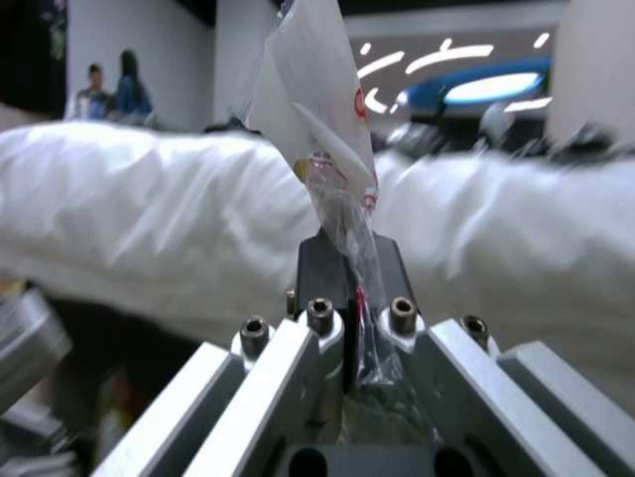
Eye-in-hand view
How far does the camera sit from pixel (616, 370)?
I'd say 276 mm.
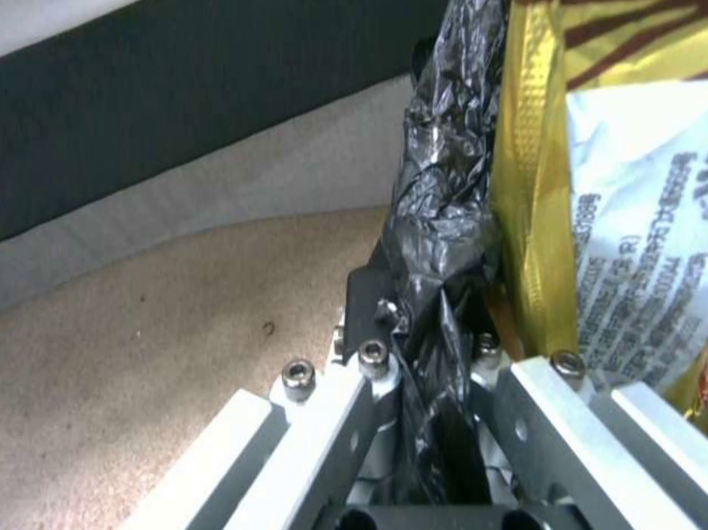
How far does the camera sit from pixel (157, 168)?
I'd say 352 mm.
